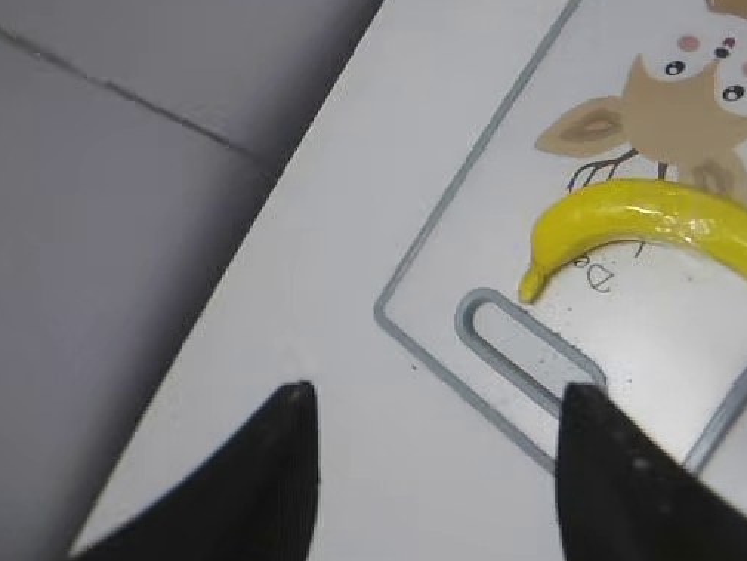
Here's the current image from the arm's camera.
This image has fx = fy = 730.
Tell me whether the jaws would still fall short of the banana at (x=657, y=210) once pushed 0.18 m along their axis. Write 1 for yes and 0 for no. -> 1
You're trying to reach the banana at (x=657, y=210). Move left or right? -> right
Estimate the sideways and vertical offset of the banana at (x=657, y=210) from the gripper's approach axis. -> right: 0.127 m, then down: 0.053 m
